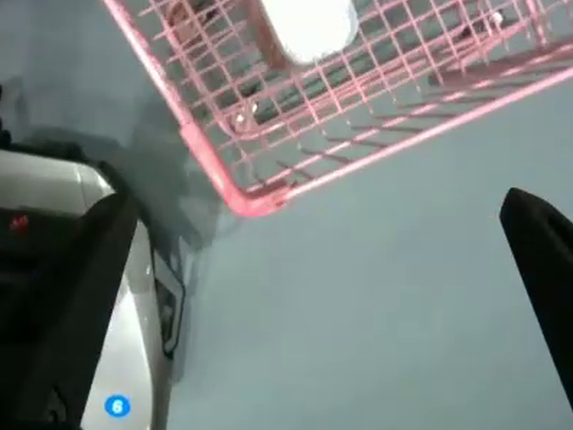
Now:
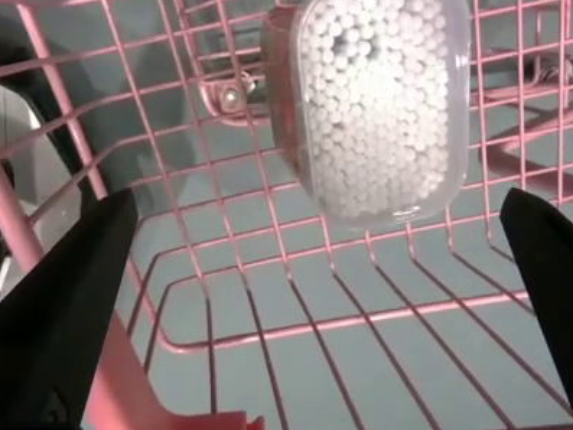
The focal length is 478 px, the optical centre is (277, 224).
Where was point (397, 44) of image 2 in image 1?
out of view
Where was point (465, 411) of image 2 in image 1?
[537, 348]
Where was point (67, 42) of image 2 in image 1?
[104, 131]
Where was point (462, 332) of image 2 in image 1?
[503, 271]
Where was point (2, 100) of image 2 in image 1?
[77, 172]
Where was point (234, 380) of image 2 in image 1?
[317, 378]
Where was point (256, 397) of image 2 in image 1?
[342, 390]
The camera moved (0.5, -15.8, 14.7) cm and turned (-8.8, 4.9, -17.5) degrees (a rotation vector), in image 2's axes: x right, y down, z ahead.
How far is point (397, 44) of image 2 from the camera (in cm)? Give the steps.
In image 1: out of view, so can't triangulate
Depth by eye ≈ 16.4 cm
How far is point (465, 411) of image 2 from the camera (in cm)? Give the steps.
In image 1: (537, 348)
Lens distortion: small
With the camera's turn undone = (537, 348) rotated by (8.8, -4.9, 17.5) degrees = (444, 330)
Parallax in y = 330 − 411 = -81 px
Pixels from centre = 330 − 224 = 106 px
Depth = (focal length × move down − pixels from centre × move ahead) / parallax = (478 × (-15.8) − 106 × 14.7) / (-81) = (-7552.4 − 1558.2) / (-81) = -9110.6 / (-81) = 112.5 cm
